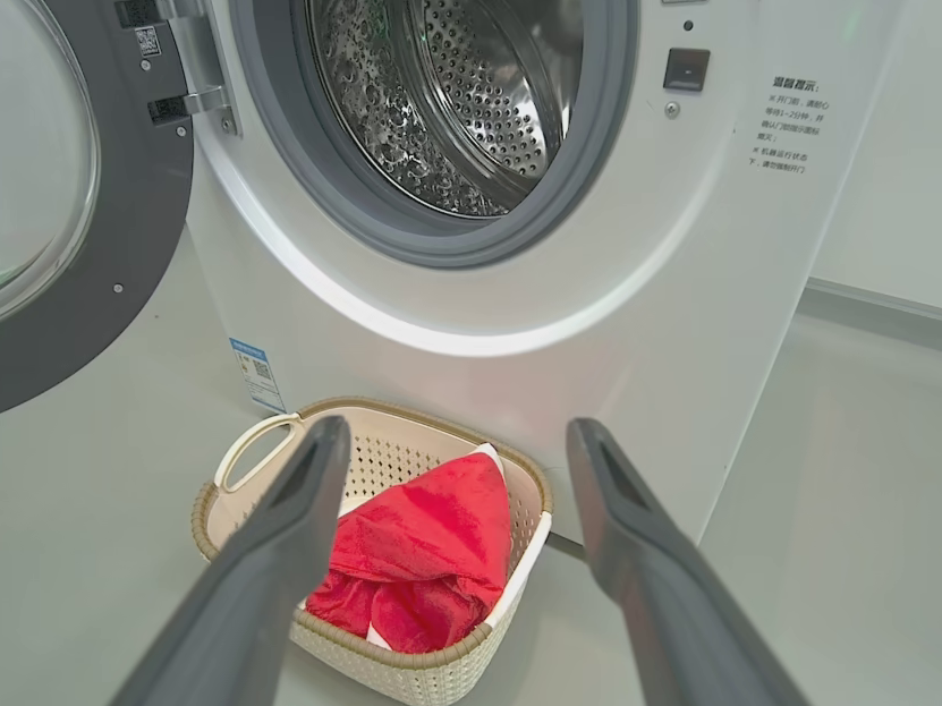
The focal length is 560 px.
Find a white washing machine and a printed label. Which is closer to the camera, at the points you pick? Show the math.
White washing machine: pixel (344, 118), depth ≈ 46.5 cm
Printed label: pixel (797, 107), depth ≈ 26.7 cm
Compare the depths: 26.7 < 46.5
Answer: printed label
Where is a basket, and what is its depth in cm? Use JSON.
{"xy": [405, 441], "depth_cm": 55.0}
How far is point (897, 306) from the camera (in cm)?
80.1
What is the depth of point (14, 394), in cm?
42.0
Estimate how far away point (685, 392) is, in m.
0.39
